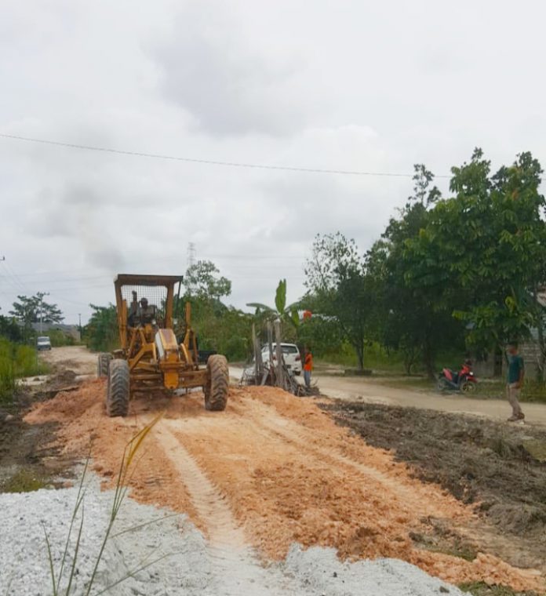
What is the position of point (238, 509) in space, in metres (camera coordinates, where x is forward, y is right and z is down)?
(7.20, -0.35, 2.11)

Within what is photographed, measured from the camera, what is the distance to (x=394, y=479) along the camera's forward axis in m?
8.78

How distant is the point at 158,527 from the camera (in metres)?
6.29

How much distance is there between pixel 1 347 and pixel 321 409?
1616cm

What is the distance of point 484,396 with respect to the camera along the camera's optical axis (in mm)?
21234

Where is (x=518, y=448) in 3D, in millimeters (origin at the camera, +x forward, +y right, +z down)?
(11180, 3798, 2327)

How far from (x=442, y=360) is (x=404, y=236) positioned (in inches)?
363

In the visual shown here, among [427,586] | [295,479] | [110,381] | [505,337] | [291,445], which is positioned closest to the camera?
[427,586]

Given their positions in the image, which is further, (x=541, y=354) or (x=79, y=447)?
(x=541, y=354)

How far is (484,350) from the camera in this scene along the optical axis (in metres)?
26.3

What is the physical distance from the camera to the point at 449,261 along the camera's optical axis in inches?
879

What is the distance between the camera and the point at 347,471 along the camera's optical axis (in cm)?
902

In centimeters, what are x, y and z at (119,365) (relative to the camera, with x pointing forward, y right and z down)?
(1422, -302, 134)

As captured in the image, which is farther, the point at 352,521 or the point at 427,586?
the point at 352,521

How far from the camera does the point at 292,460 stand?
9648mm

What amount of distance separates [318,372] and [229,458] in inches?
989

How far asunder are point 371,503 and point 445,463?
2852mm

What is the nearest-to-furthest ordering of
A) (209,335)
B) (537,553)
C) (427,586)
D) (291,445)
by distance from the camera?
(427,586) < (537,553) < (291,445) < (209,335)

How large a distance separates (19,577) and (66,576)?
10.6 inches

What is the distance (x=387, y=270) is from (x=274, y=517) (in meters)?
21.6

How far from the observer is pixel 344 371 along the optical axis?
1391 inches

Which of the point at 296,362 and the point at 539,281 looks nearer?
the point at 539,281

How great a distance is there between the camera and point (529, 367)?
26.3 meters
